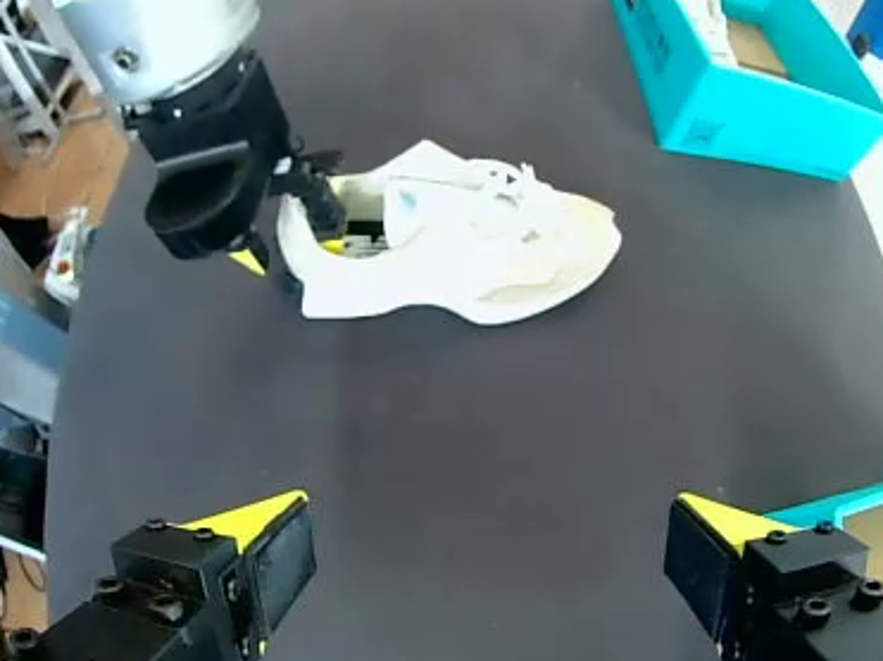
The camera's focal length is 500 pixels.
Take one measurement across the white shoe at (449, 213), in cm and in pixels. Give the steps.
Physical size: about 12.4 cm
Endpoints: (445, 308), (452, 154)
Size in the image = sqrt((452 - 445)^2 + (308 - 154)^2) = 154 px
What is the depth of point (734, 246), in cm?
49.8
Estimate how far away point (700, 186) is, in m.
0.525
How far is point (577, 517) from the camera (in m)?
0.379
